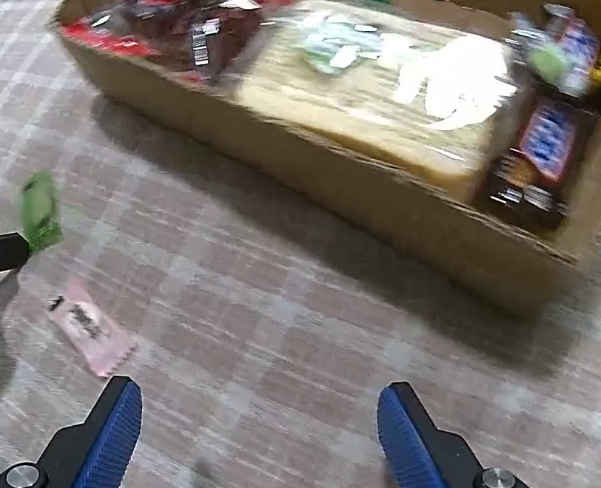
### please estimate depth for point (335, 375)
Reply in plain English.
The estimated depth of point (335, 375) from the camera is 17.0 cm.

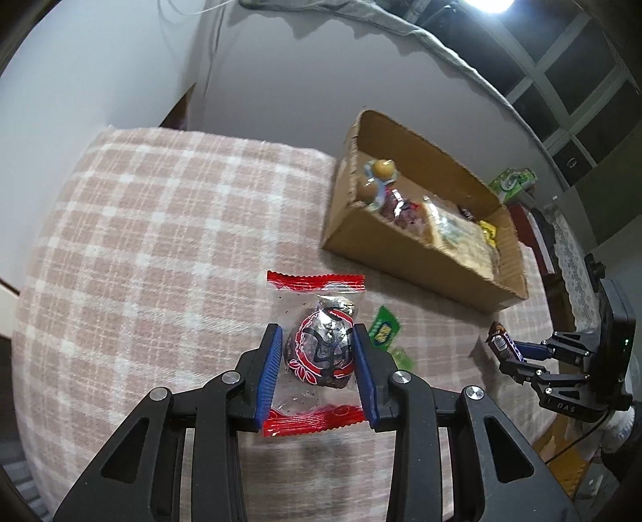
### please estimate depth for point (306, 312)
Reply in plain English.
The estimated depth of point (306, 312) from the camera is 12.2 cm.

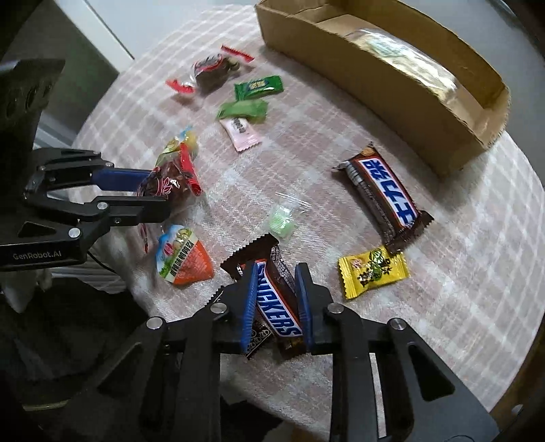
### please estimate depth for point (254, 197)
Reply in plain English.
The estimated depth of point (254, 197) from the camera is 15.1 cm.

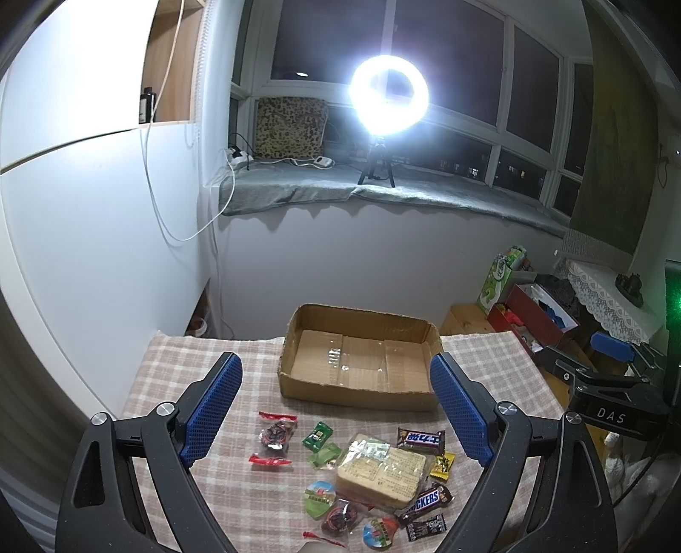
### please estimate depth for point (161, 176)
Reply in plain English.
The estimated depth of point (161, 176) from the camera is 42.7 cm.

